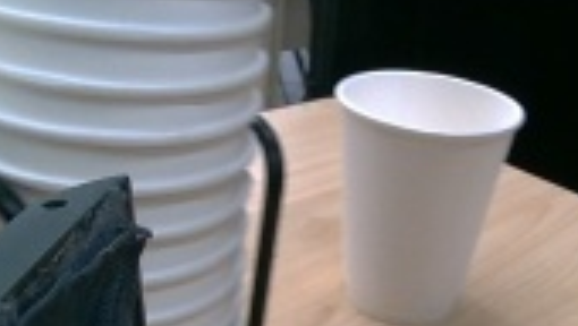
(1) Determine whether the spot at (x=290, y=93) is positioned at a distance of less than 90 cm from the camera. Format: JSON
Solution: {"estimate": false}
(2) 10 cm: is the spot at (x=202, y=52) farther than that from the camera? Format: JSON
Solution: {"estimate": true}
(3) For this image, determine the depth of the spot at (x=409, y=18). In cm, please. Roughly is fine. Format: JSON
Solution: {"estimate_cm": 148}
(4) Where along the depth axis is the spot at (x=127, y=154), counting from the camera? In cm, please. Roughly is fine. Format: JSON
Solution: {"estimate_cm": 20}
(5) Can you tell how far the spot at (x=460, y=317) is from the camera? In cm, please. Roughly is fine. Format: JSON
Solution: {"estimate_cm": 37}
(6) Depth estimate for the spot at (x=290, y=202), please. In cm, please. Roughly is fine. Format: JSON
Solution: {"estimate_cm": 48}
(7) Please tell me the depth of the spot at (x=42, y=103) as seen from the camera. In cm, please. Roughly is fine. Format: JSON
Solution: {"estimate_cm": 19}
